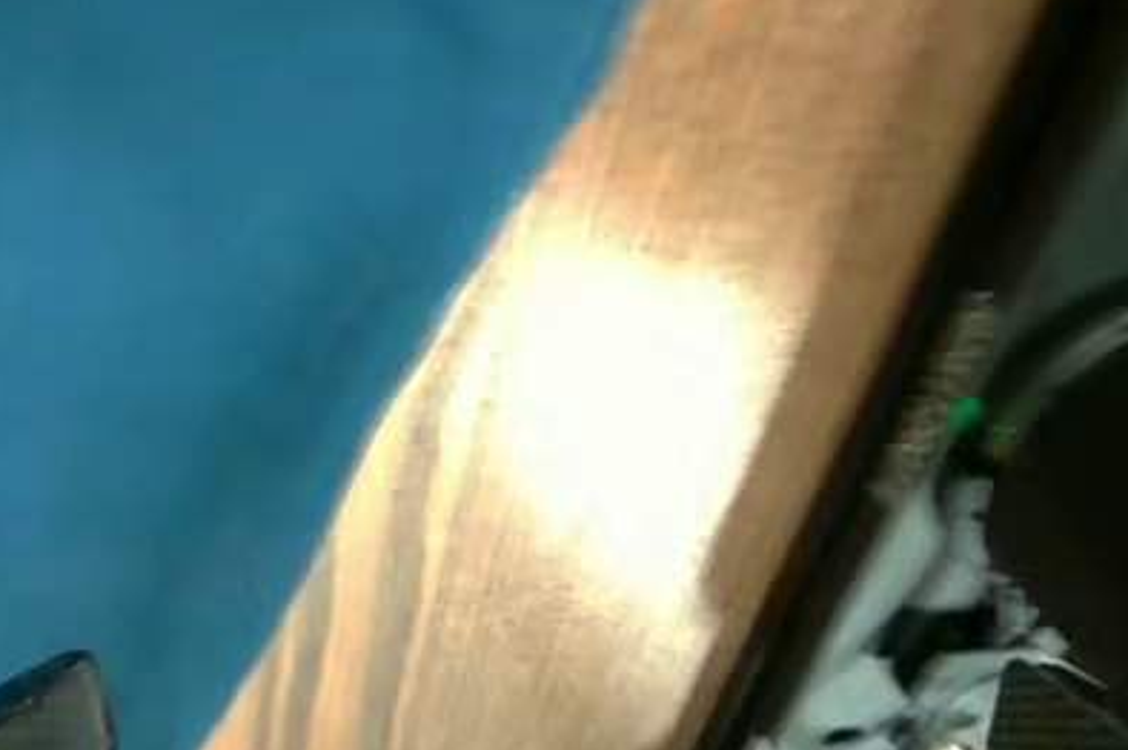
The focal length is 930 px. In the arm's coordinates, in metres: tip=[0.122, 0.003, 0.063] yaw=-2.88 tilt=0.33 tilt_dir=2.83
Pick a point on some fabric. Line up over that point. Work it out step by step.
Fabric: at (118, 104)
Spot straight below the gripper: (445, 309)
Error right in the image: about -0.041 m
Error up in the image: about 0.040 m
Image right, in the arm's axes = (cos(yaw), sin(yaw)) = (cos(-2.88), sin(-2.88)) = (-0.966, -0.259)
Image up, in the arm's axes = (-sin(yaw), cos(yaw)) = (0.259, -0.966)
Move = error right * image right + error up * image up = -0.041 * (-0.966, -0.259) + 0.040 * (0.259, -0.966) = (0.050, -0.028) m
Goal = tip + move = (0.122, 0.003) + (0.050, -0.028) = (0.172, -0.025) m
Length of the move = sqrt(0.050^2 + (-0.028)^2) = 0.057 m
Lined up to begin with (within 0.02 m)? 0.057 >= 0.02, so no
